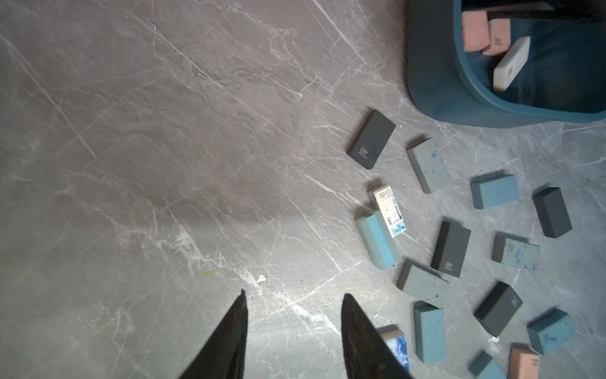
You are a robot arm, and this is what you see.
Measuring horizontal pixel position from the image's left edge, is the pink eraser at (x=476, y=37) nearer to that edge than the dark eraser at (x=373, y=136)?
no
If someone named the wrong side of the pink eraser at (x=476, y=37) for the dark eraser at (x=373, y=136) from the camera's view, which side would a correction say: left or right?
left
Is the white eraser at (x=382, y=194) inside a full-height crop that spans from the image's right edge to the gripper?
yes
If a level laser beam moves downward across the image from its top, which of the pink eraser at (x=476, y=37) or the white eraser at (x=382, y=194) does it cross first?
the pink eraser
